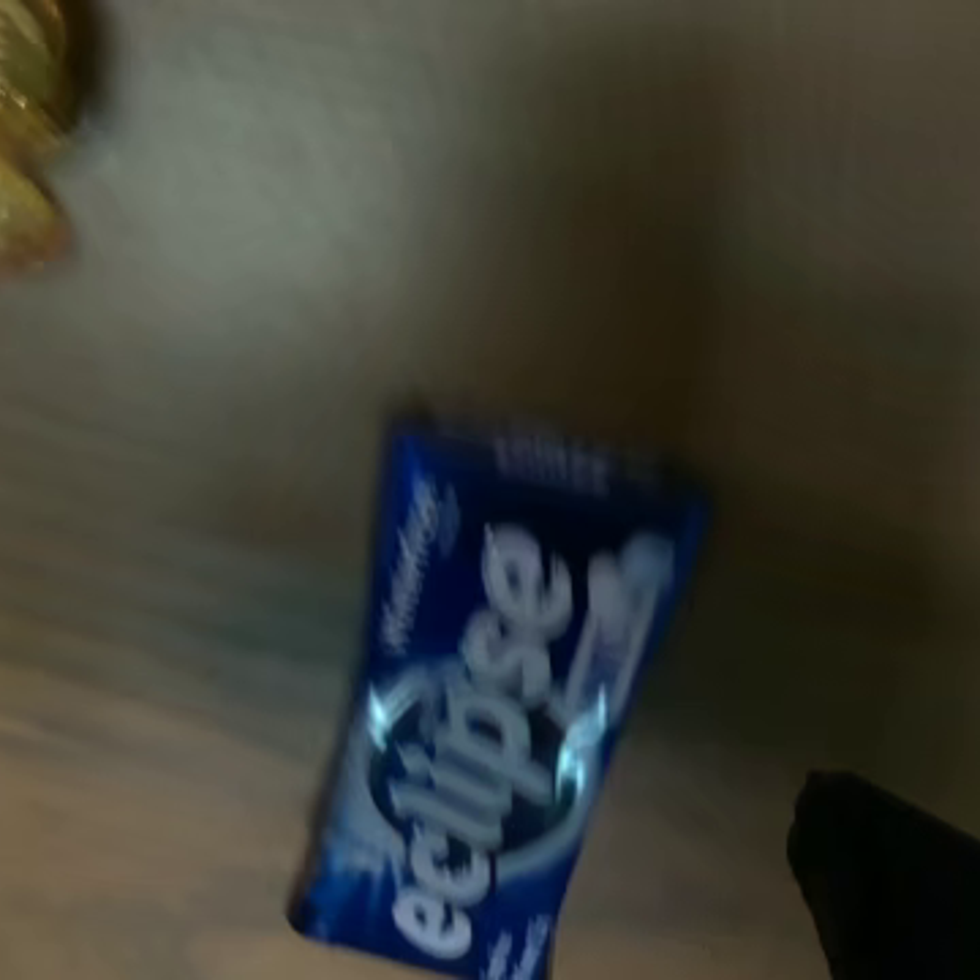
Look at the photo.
How far am I from the blue packet seen at <499, 714>, measured at the fingertips? Reply in plain English.
Answer: I'd put it at 3 centimeters.
